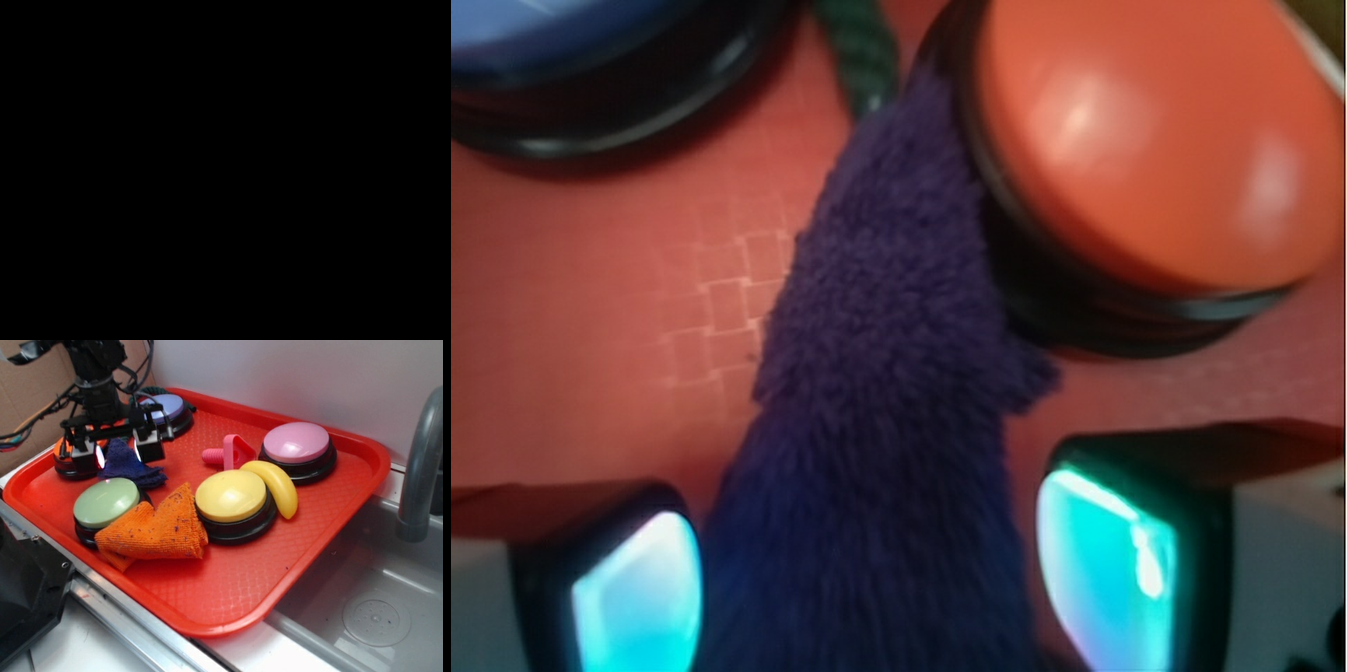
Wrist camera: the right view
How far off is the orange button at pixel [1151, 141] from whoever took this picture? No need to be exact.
0.06m
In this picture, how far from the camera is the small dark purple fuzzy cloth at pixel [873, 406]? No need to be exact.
0.07m
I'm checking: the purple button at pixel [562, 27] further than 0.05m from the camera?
Yes
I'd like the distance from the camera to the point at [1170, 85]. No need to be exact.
0.06m
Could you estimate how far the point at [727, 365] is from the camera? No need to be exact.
0.09m
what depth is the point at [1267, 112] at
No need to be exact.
0.06m
